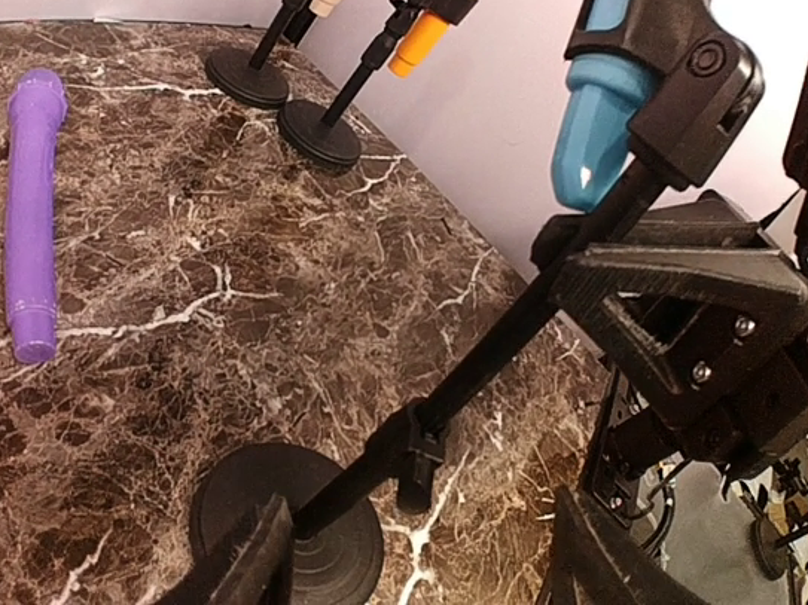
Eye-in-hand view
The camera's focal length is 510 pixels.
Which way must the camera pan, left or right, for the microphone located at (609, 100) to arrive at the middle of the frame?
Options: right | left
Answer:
right
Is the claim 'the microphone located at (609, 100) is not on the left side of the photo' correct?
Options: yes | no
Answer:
yes
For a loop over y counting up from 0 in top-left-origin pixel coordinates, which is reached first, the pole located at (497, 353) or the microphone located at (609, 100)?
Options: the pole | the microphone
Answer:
the microphone
